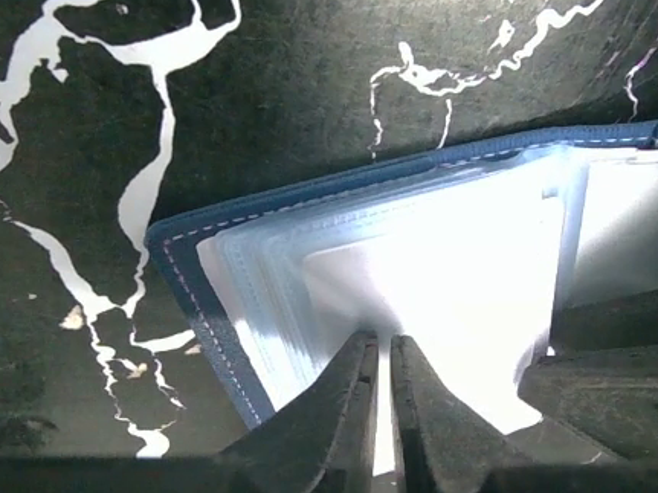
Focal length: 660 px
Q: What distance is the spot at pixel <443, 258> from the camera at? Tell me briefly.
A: It's roughly 14 centimeters from the lens.
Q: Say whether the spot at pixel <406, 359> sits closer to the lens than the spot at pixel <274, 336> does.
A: Yes.
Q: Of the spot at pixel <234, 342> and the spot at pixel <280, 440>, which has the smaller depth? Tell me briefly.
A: Looks like the spot at pixel <280, 440>.
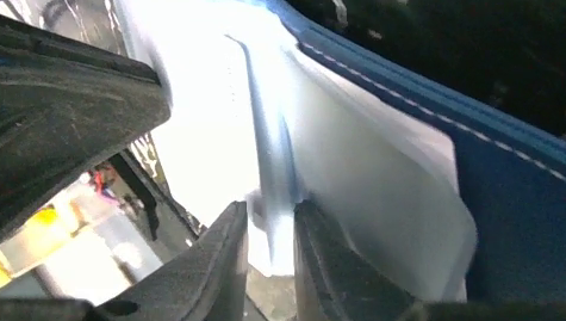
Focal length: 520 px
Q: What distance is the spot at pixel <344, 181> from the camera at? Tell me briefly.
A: It's roughly 12 centimeters from the lens.
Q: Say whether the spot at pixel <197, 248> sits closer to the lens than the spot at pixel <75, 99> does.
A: Yes.
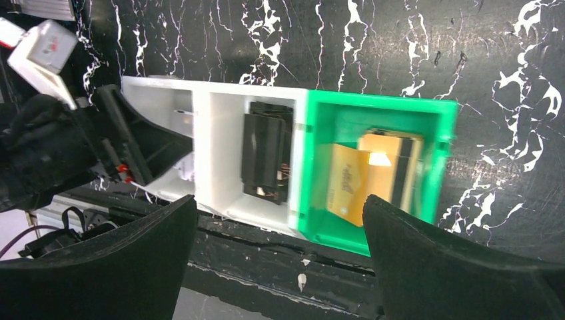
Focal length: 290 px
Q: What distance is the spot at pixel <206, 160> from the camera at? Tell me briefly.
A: It's roughly 33 centimeters from the lens.
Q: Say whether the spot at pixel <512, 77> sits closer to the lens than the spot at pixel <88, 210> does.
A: Yes.
